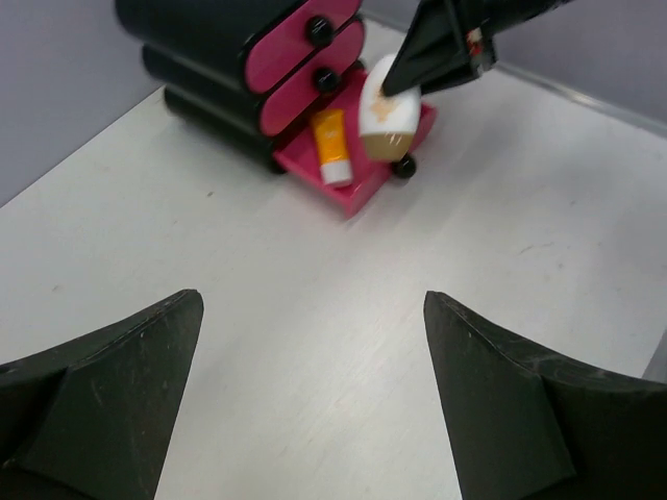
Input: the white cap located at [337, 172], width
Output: 3.5 centimetres
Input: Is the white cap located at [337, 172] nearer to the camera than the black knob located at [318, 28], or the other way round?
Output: The black knob
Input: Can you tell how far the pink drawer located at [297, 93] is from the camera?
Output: 44.5 centimetres
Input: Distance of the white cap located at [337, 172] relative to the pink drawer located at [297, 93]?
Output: 9.6 centimetres
